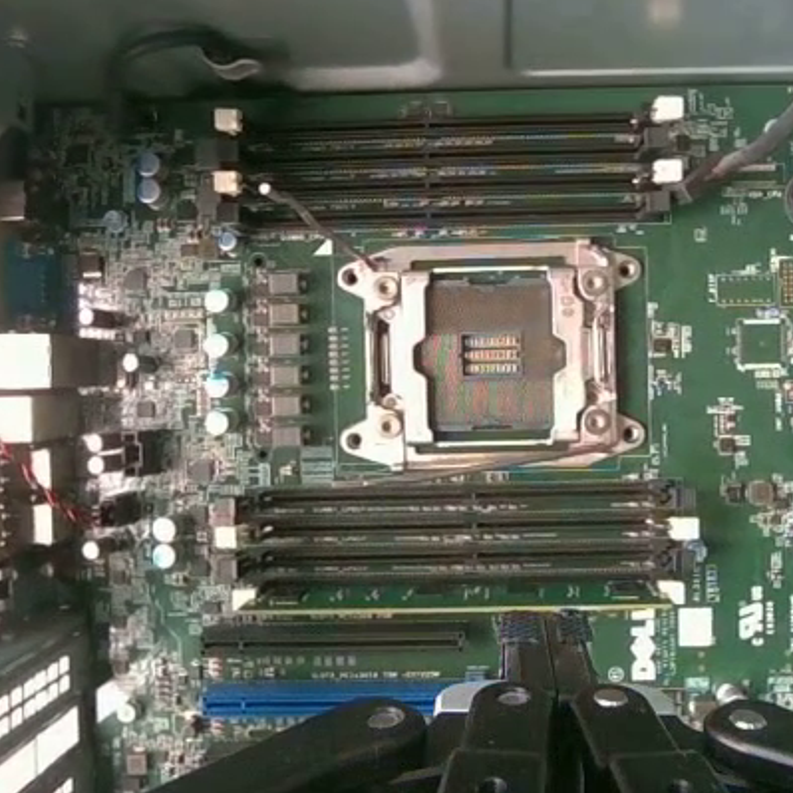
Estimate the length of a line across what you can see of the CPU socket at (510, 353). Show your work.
True span ≈ 8.3 cm
Opposite edges: (366, 358), (614, 351)
Span in pixels = sqrt((614 - 366)^2 + (358 - 351)^2) = 248 px
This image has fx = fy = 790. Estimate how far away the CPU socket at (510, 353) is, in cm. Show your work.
Distance from the camera = focal length * true span / span in pixels = 790 * 8.3 / 248 = 26.4 cm
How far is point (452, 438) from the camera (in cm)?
26.5
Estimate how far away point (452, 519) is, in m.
0.265
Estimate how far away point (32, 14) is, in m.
0.212
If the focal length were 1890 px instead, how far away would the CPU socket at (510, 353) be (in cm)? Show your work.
Distance from the camera = focal length * true span / span in pixels = 1890 * 8.3 / 248 = 63.3 cm
